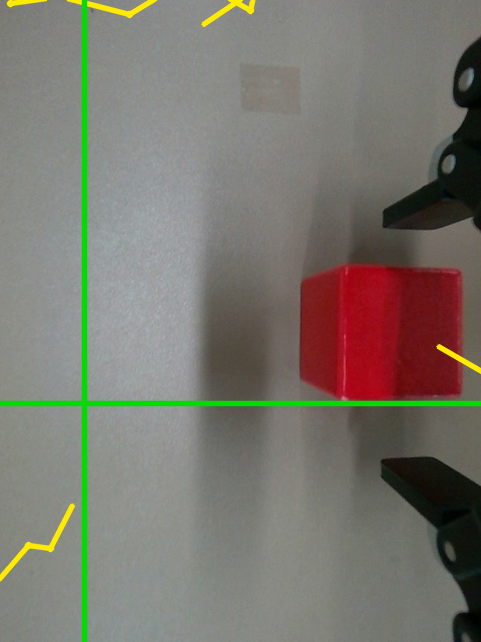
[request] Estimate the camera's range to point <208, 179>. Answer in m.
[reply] 0.179
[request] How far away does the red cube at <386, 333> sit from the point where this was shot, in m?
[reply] 0.145
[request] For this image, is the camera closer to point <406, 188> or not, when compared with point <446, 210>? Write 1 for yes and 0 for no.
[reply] 0
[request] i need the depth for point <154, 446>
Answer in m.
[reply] 0.173
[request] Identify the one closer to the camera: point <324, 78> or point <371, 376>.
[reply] point <371, 376>
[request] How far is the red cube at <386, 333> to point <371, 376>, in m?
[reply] 0.017
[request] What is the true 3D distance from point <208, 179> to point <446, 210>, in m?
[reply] 0.103
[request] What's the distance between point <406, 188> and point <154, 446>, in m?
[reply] 0.175
